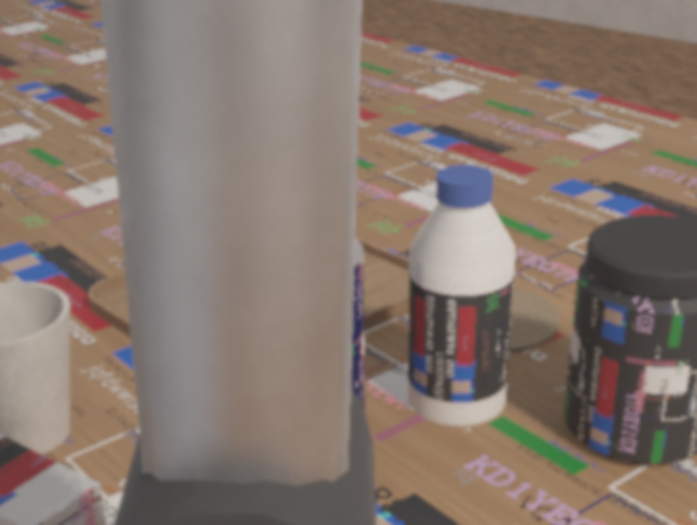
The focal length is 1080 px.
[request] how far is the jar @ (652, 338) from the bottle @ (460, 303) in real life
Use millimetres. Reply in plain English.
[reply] Straight line: 100 millimetres.
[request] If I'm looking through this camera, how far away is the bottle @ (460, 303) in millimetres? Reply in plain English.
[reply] Roughly 586 millimetres.
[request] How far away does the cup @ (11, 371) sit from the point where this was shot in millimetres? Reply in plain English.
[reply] Estimated at 561 millimetres.
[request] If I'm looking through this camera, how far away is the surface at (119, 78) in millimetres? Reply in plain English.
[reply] Estimated at 264 millimetres.
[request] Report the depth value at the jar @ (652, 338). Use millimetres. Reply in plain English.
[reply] 544 millimetres.
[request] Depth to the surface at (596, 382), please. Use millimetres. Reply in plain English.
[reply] Somewhere near 572 millimetres.
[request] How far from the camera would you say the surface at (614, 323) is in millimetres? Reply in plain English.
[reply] Close to 551 millimetres.
